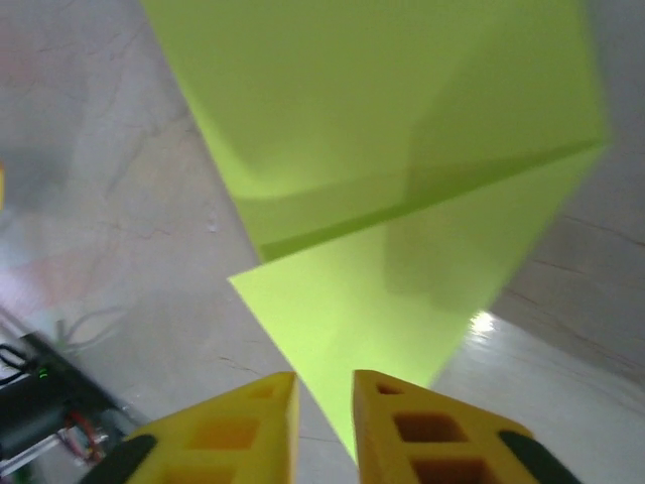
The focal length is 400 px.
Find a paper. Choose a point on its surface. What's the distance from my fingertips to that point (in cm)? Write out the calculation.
Where the fingertips would meet: at (324, 392), depth ~ 9.3 cm
Paper: at (397, 146), depth ~ 10.4 cm
Forward = object depth - fingertip depth = 10.4 - 9.3 = 1.1 cm
Right of the fingertips ~ 1.9 cm
Down from the fingertips ~ -6.1 cm
Total distance = sqrt(forward**2 + right**2 + down**2) = sqrt(1.1**2 + 1.9**2 + (-6.1)**2) = 6.5 cm
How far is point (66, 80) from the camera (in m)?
0.208
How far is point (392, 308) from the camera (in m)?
0.120
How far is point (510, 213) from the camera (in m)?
0.092
